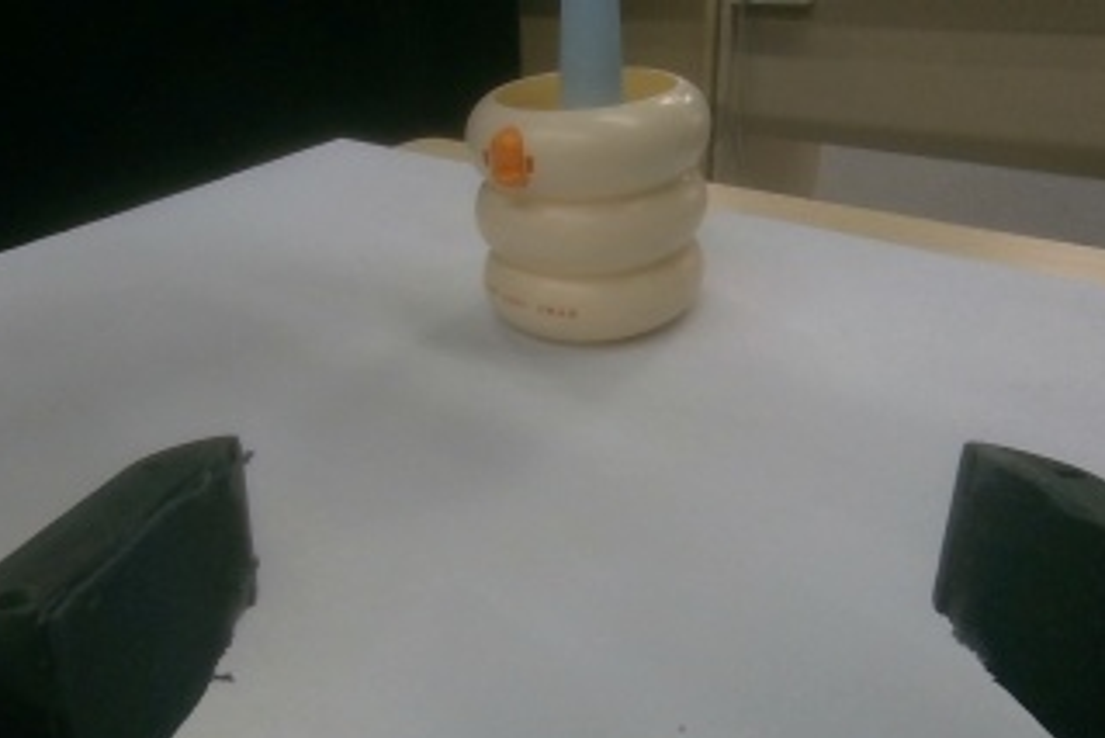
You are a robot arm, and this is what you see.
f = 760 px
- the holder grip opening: 10 cm
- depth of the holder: 30 cm
